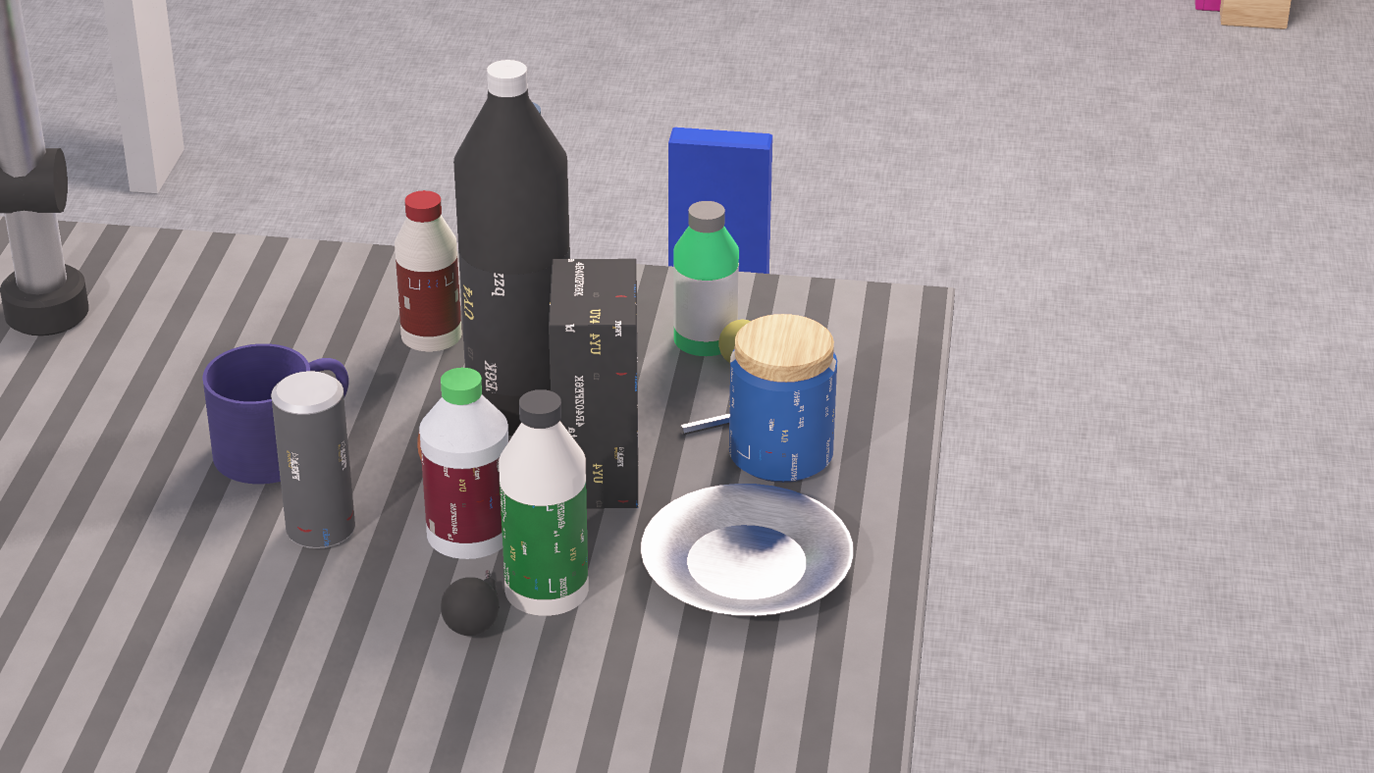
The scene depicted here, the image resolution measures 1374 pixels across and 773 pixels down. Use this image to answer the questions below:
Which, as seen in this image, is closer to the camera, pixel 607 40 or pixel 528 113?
pixel 528 113

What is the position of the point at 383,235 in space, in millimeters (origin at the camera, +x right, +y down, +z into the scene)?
(-434, -215, 3677)

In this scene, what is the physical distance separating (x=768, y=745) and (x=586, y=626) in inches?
7.18

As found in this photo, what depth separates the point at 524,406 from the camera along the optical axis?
182.4cm

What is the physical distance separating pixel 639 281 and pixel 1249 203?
1722 millimetres

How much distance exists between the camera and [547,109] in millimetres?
3987

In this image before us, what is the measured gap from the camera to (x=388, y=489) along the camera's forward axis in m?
2.027

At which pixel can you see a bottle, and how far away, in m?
(462, 468), 1.907 m

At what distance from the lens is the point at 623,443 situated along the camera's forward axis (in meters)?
1.972

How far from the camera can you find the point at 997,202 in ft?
12.334

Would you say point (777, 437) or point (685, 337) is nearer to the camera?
point (777, 437)

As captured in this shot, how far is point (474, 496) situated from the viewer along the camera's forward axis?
6.311 feet

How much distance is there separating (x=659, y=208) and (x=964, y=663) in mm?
1065

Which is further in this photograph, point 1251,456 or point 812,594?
point 1251,456

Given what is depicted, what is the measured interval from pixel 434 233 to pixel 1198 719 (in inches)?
45.76

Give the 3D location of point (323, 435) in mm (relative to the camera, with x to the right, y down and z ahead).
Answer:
(-269, 36, 1903)

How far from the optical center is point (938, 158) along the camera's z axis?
3865 mm

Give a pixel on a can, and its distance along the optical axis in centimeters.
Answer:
(313, 459), 191.2 centimeters

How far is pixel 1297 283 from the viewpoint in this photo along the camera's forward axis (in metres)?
3.582
